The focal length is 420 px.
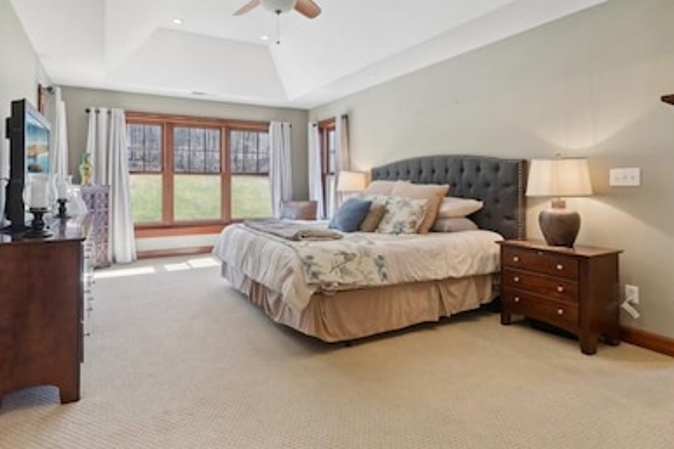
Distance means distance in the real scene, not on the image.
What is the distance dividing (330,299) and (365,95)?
3.65 m

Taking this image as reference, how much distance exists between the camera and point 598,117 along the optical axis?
325 centimetres

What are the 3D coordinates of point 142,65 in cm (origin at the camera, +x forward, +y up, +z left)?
(501, 208, 254)

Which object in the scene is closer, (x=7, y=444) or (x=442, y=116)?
(x=7, y=444)

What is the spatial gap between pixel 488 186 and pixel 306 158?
12.5ft

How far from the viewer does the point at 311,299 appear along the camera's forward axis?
276cm

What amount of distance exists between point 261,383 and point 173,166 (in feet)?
15.4

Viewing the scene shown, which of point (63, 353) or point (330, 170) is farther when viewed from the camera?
point (330, 170)

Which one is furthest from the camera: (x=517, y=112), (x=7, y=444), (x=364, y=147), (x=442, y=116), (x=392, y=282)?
(x=364, y=147)

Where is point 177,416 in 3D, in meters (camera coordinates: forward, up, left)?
(1.99, -0.90, 0.77)

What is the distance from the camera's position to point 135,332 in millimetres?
2989

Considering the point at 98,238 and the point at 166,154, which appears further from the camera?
the point at 166,154

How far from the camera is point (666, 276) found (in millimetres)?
2996

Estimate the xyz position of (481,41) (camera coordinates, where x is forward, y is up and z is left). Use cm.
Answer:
(394, 174, -132)

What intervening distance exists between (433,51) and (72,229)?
367cm

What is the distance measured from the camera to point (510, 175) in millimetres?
3797

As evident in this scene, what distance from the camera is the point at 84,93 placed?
5355mm

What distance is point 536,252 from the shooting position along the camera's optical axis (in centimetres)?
318

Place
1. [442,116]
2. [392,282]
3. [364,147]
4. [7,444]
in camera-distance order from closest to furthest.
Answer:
[7,444]
[392,282]
[442,116]
[364,147]

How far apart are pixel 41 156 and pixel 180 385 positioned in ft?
5.96

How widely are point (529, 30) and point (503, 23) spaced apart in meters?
0.27

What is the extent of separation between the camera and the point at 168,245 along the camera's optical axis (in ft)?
20.0

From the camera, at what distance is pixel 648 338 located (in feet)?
10.1
